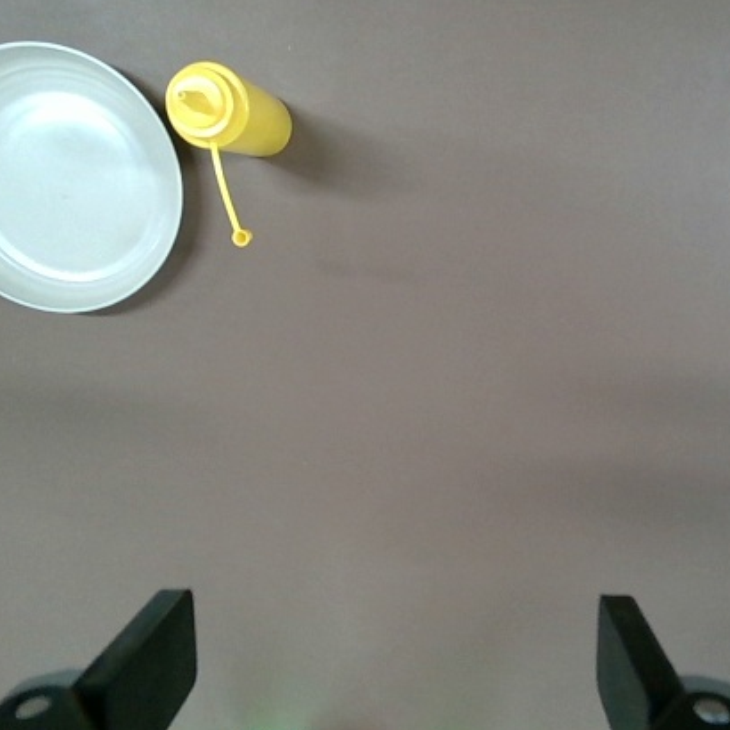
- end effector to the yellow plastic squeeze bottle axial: 25.0 centimeters
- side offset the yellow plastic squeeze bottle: Left 11.9 centimeters
